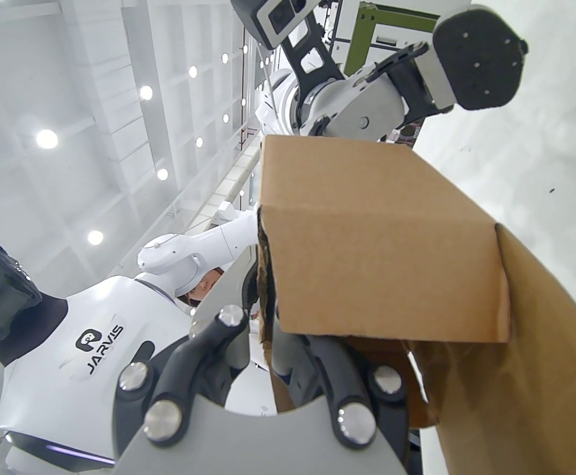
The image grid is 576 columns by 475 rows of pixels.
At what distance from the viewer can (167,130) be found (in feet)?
15.34

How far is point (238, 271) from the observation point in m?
0.11

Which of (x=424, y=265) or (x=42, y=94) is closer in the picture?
(x=424, y=265)

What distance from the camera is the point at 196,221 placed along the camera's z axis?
5.69 m

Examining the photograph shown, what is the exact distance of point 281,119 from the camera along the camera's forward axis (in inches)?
11.10

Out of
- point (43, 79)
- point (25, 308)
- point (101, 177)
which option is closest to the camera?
point (25, 308)

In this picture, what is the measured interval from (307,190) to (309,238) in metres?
0.02

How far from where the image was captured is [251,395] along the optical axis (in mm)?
415

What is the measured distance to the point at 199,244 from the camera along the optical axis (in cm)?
56.4

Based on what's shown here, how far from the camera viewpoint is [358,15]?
0.63m

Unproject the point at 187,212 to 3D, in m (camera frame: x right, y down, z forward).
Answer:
(-2.287, -0.623, 5.710)

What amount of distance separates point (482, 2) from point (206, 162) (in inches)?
246.58

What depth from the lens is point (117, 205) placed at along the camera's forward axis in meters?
4.43

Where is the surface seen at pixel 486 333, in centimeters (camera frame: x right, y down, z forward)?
(6.0, 2.9, 7.7)

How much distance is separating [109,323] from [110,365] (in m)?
0.06

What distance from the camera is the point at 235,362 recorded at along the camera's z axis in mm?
80

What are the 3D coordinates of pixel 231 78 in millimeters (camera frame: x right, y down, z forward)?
(-1336, -3771, 5864)

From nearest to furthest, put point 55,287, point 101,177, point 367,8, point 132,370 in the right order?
point 132,370 → point 367,8 → point 55,287 → point 101,177

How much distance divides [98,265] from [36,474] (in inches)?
199.67

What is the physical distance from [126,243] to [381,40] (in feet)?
17.60

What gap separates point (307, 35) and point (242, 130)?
718.5cm

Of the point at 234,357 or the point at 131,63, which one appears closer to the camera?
the point at 234,357

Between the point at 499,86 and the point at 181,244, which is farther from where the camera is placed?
the point at 181,244
